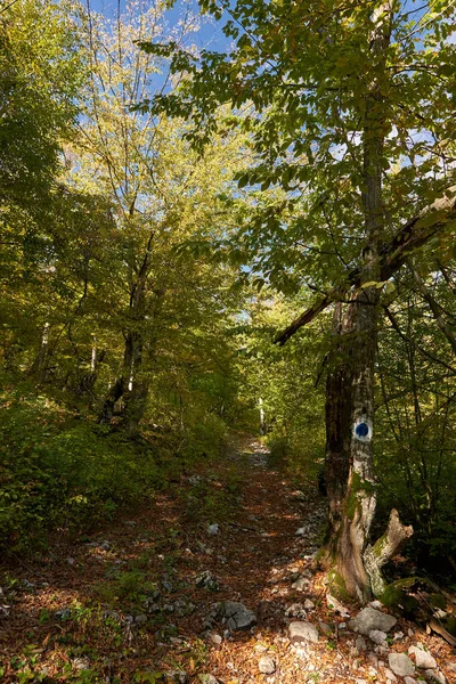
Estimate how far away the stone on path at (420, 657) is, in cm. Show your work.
Edge pixels: (414, 645), (430, 669)
Physical size ≈ 28.4 cm
Size in the image = √((430 − 414)² + (669 − 645)²) = 29 px
Focal length ≈ 360 px
Distance = focal length × physical size / size in the image = 360 × 28.4 / 29 = 352.6 cm
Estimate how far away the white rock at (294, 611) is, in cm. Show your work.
Edge pixels: (284, 613), (306, 613)
Physical size ≈ 26.4 cm
Size in the image = 306 − 284 = 22 px
Distance = focal length × physical size / size in the image = 360 × 26.4 / 22 = 432.0 cm
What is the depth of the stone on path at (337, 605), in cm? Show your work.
Edge pixels: (325, 597), (349, 616)
Physical size ≈ 38.6 cm
Size in the image = √((349 − 325)² + (616 − 597)²) = 31 px
Distance = focal length × physical size / size in the image = 360 × 38.6 / 31 = 448.3 cm
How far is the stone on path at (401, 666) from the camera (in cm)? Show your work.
Edge pixels: (388, 665), (414, 665)
Physical size ≈ 25.2 cm
Size in the image = 414 − 388 = 26 px
Distance = focal length × physical size / size in the image = 360 × 25.2 / 26 = 348.9 cm
